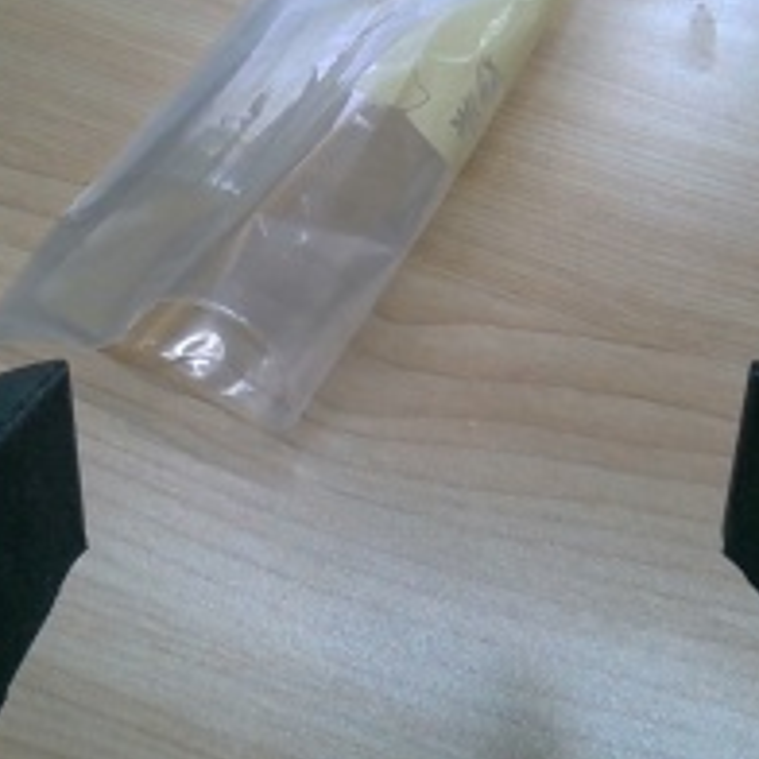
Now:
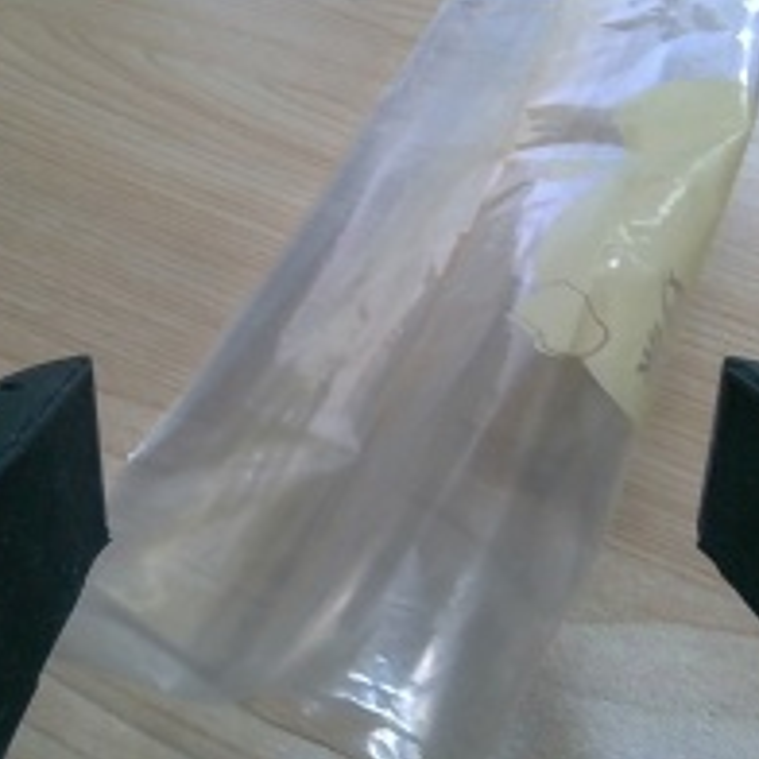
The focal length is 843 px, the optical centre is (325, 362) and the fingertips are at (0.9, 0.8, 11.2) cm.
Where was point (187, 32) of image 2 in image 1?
out of view
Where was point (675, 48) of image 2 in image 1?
out of view
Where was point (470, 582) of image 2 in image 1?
[308, 270]
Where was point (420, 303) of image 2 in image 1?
[299, 100]
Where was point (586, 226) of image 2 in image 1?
[429, 35]
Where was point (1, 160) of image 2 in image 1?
out of view
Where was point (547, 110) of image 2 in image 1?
out of view
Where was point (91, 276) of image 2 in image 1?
[37, 95]
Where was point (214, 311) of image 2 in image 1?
[135, 117]
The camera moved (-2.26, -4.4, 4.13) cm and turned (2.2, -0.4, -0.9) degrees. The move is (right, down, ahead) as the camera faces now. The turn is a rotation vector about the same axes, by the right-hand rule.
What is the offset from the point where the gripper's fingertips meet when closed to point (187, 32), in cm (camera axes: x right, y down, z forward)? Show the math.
Same point in image 1: out of view, so can't triangulate
Depth ≈ 23.5 cm
Right of the camera = (x - centre x) × depth / focal length = (187 - 325) × 23.5 / 843 = -3.8 cm
Down from the camera = (y - centre y) × depth / focal length = (32 - 362) × 23.5 / 843 = -9.2 cm
From the fingertips = (right, down, depth) - fingertips = (-3.8, -9.2, 23.5) - (0.9, 0.8, 11.2) = (-4.7, -10.0, 12.3) cm
Between the fingers? no
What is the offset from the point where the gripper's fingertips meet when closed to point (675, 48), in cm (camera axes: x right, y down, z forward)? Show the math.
Same point in image 1: out of view, so can't triangulate
Depth ≈ 20.1 cm
Right of the camera = (x - centre x) × depth / focal length = (675 - 325) × 20.1 / 843 = 8.3 cm
Down from the camera = (y - centre y) × depth / focal length = (48 - 362) × 20.1 / 843 = -7.5 cm
From the fingertips = (right, down, depth) - fingertips = (8.3, -7.5, 20.1) - (0.9, 0.8, 11.2) = (7.4, -8.3, 8.9) cm
Between the fingers? no
